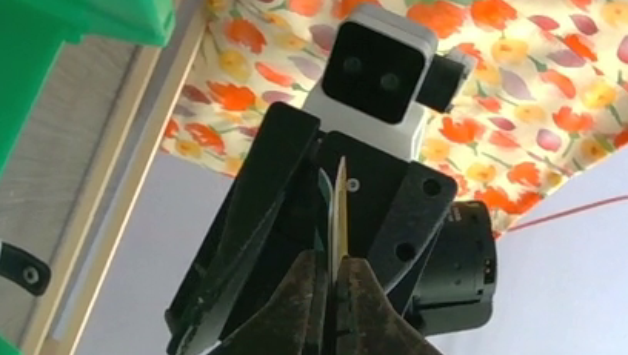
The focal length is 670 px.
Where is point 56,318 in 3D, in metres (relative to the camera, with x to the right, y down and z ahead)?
(-0.225, 0.124, 0.588)

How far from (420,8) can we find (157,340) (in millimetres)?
523

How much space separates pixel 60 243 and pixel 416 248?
0.41 metres

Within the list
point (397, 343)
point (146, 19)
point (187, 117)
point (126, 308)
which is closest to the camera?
point (397, 343)

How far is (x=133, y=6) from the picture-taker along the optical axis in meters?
0.18

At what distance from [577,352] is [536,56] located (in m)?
0.50

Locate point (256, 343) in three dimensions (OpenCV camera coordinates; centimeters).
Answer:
(-0.8, 2.3, 9.1)

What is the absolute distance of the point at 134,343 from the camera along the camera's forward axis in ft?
2.63

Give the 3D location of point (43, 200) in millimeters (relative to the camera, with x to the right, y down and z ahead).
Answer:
(-187, 16, 468)

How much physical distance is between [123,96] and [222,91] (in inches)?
3.23

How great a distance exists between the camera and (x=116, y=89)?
0.54 meters

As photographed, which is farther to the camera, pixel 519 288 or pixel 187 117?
pixel 519 288

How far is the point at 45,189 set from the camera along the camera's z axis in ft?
1.52

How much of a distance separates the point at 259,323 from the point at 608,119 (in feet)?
1.68

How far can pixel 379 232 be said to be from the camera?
0.26m

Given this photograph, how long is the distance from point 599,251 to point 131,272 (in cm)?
59.6

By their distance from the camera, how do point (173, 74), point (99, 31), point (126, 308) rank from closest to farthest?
point (99, 31), point (173, 74), point (126, 308)

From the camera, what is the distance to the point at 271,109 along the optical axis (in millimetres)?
273

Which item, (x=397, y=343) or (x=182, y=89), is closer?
(x=397, y=343)

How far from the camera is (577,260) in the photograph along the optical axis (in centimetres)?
85.4

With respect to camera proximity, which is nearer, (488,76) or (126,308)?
(488,76)

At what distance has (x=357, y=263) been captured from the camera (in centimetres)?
13.2

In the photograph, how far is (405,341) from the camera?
0.298ft
